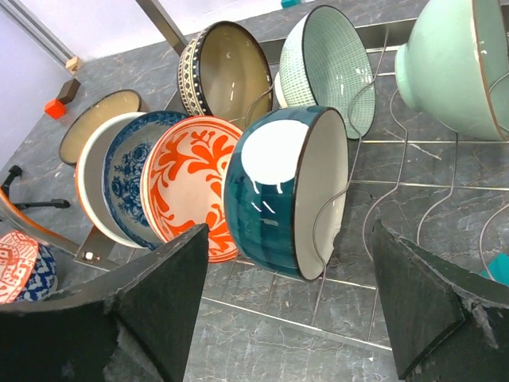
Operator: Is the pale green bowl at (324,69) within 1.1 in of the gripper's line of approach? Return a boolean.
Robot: false
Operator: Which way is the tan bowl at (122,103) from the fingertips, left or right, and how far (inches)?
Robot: left by 9.2
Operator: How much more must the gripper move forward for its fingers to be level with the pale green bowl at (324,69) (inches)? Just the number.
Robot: 8.6
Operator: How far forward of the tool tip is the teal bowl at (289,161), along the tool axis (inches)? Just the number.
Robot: 1.7
